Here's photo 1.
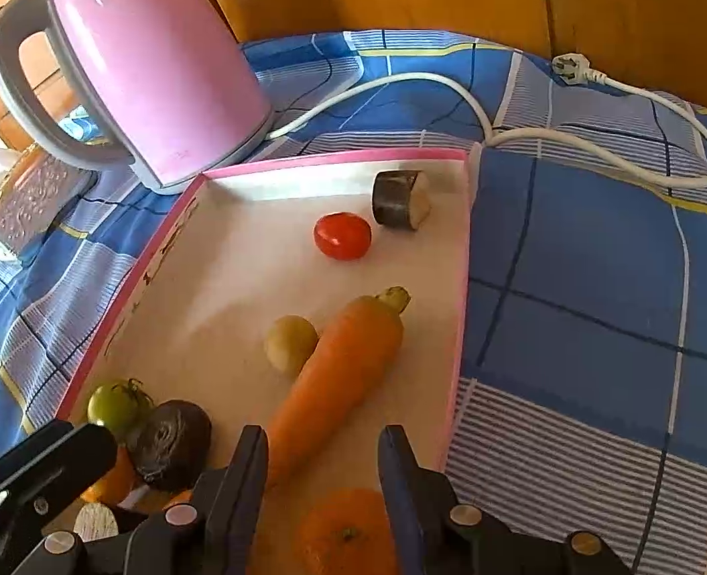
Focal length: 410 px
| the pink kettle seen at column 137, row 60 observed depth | 24.7 cm. |
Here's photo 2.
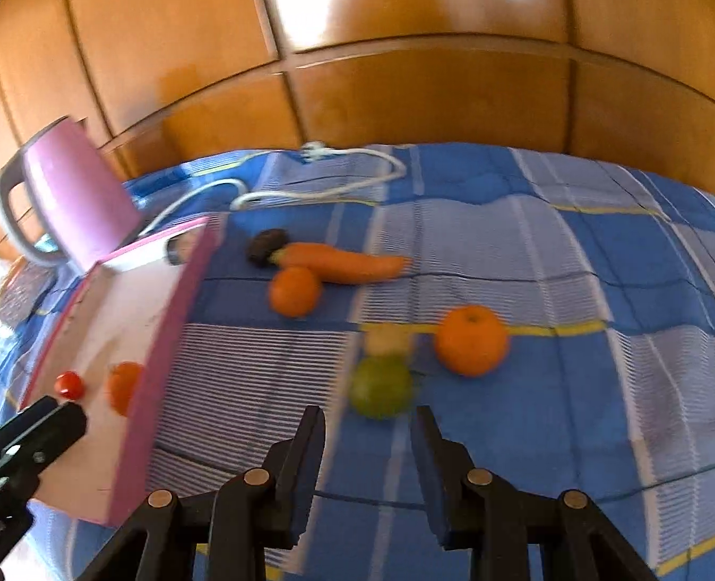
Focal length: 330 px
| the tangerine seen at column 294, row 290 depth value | 21.7 cm. |
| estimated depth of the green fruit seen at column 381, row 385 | 14.9 cm. |
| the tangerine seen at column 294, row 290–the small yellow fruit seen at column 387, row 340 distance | 7.5 cm. |
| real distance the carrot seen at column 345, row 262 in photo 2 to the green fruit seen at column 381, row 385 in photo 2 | 11.0 cm. |
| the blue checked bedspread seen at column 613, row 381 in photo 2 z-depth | 14.1 cm. |
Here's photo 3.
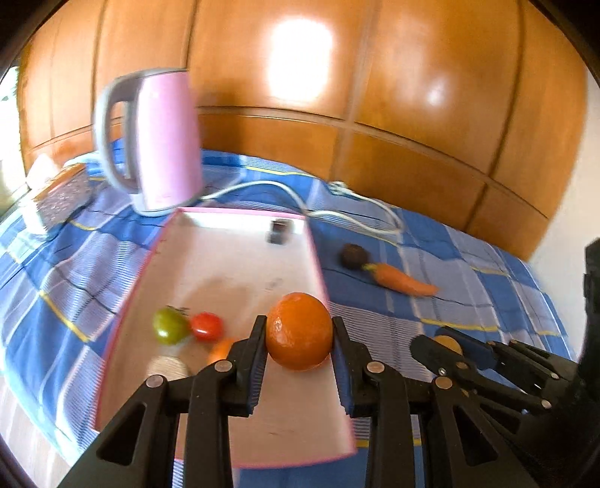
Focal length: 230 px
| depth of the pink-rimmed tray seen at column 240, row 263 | 27.5 cm. |
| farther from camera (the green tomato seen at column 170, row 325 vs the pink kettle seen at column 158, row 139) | The pink kettle. |
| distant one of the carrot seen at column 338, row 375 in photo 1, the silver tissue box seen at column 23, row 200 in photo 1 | The silver tissue box. |
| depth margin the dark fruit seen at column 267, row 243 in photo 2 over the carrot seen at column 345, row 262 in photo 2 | 3.7 cm. |
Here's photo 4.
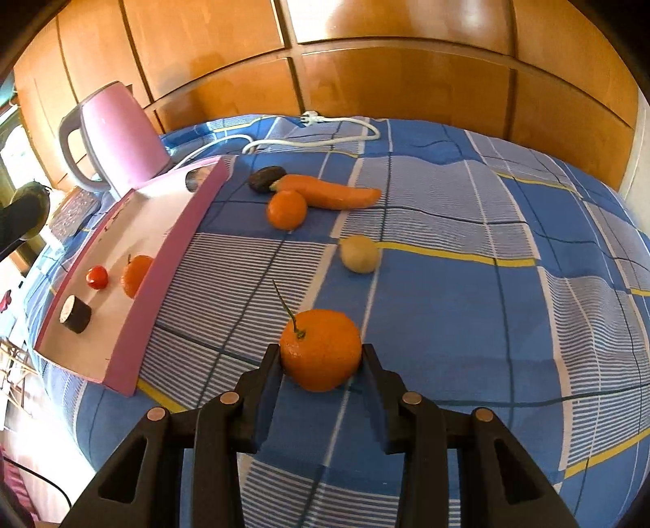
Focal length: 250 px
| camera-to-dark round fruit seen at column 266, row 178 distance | 24.5 cm. |
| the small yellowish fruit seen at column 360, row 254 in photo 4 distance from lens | 15.9 cm. |
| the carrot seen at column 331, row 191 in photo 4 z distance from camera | 21.0 cm. |
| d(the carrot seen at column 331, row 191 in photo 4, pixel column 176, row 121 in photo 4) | 52.9 cm. |
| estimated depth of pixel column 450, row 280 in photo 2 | 22.7 cm. |
